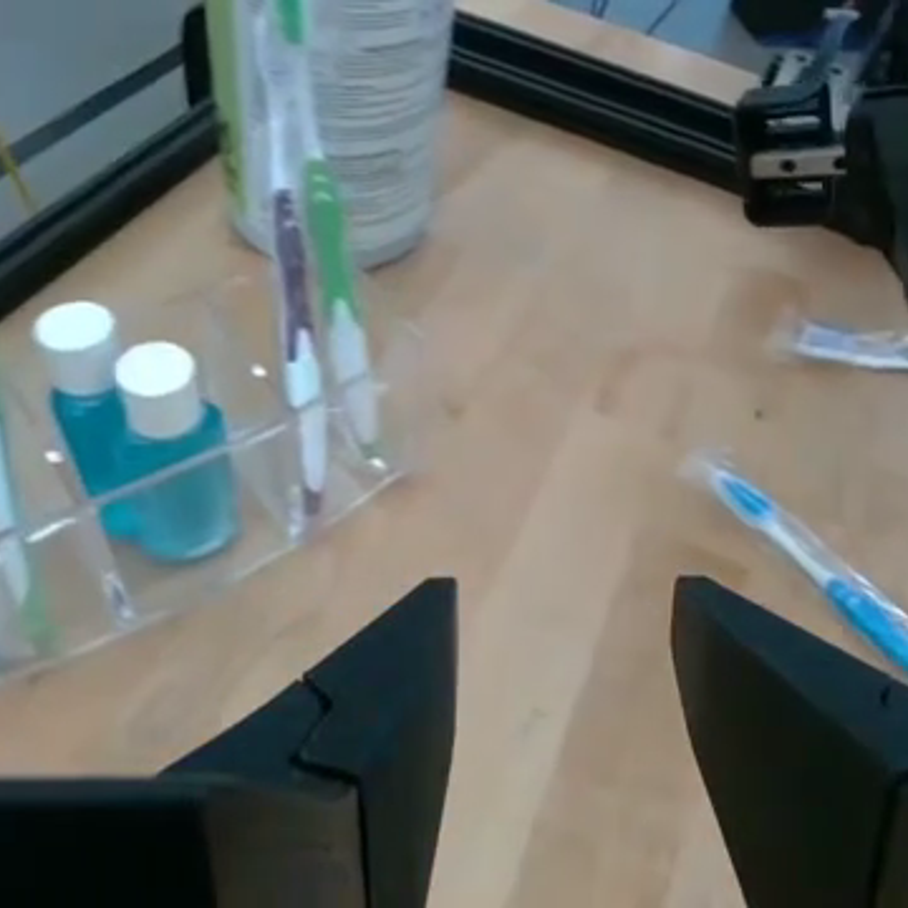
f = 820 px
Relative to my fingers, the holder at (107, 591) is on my left.
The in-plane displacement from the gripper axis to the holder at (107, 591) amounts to 14.0 centimeters to the left and 8.1 centimeters down.
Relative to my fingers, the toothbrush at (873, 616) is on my right.
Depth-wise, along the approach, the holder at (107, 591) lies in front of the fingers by 14.9 centimeters.
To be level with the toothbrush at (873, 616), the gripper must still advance 19.2 centimeters.
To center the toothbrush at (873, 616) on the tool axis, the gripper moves 14.6 centimeters to the right and 11.5 centimeters down.
